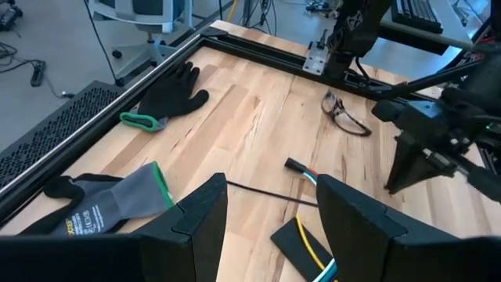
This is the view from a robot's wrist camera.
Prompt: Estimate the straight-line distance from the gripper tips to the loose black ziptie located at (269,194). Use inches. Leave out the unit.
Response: 12.2

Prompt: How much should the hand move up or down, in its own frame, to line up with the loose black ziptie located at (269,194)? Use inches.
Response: down: 6.4

